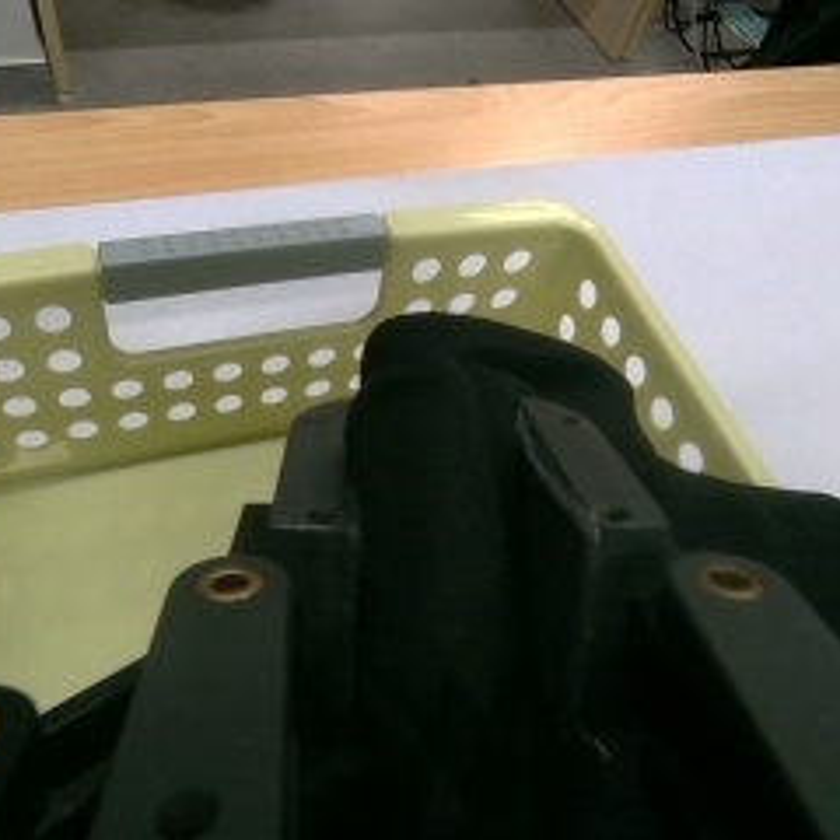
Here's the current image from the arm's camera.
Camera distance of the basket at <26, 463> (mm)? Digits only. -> 233
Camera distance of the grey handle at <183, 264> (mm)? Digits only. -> 197
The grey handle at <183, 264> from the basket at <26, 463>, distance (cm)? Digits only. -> 8.6
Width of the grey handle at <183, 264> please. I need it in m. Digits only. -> 0.015
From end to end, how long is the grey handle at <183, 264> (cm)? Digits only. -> 7.6
